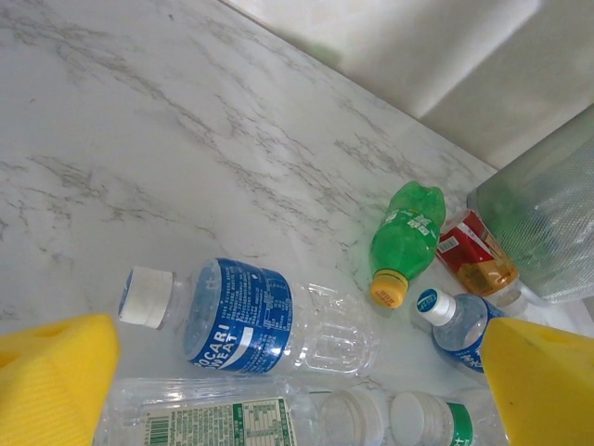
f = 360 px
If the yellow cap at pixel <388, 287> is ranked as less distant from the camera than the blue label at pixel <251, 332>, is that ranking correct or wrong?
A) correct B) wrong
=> B) wrong
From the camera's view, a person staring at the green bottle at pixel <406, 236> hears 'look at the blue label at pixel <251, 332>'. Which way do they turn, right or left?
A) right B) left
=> B) left
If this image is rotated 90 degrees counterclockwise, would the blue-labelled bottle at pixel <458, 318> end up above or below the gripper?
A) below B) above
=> B) above
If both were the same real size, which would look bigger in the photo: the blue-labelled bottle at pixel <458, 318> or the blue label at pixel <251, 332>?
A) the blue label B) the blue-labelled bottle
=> A) the blue label
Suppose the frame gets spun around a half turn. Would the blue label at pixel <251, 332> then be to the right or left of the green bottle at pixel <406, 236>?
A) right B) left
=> A) right
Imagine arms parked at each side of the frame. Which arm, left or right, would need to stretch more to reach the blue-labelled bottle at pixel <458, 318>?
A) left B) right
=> A) left
